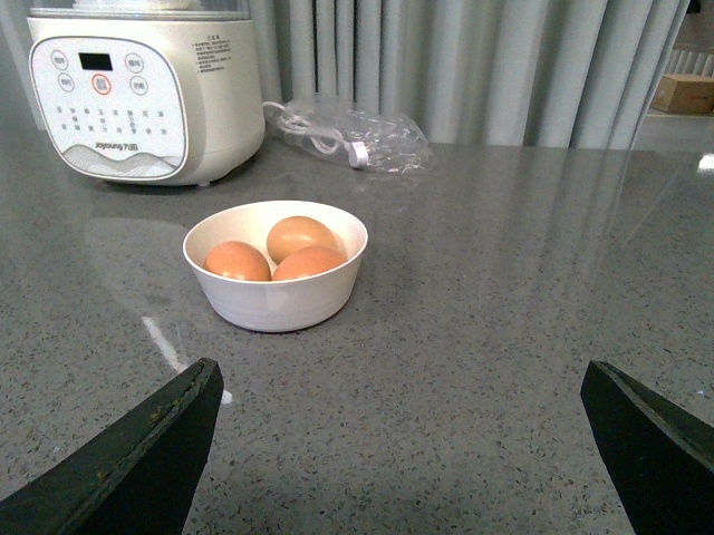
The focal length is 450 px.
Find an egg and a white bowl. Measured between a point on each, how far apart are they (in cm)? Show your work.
Egg: at (239, 261), depth ≈ 27.6 cm
White bowl: at (286, 305), depth ≈ 25.8 cm
Difference across the image ≈ 4.2 cm
Depth difference = 27.6 − 25.8 = 1.8 cm
Distance = √(difference across the image² + depth difference²) = √(4.2² + 1.8²) = 4.6 cm
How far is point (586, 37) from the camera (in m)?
0.609
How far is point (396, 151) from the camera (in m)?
0.556
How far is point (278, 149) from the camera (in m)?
0.632
